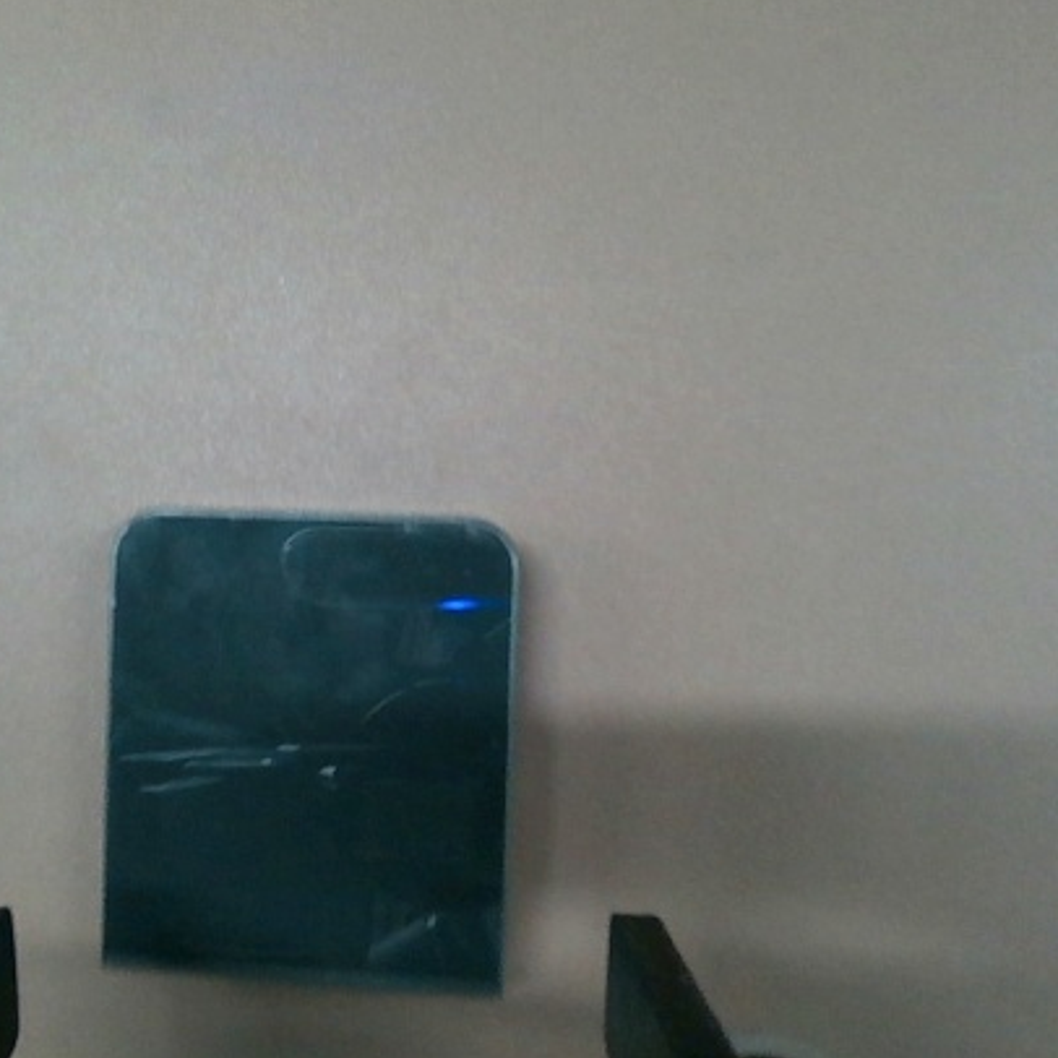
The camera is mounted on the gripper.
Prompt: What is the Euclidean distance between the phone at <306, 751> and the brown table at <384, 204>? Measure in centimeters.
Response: about 10.5 cm

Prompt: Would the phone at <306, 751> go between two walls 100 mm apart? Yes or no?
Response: yes

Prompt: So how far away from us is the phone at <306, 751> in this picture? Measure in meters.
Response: about 0.180 m

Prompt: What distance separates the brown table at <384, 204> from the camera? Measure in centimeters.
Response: about 19.4 cm

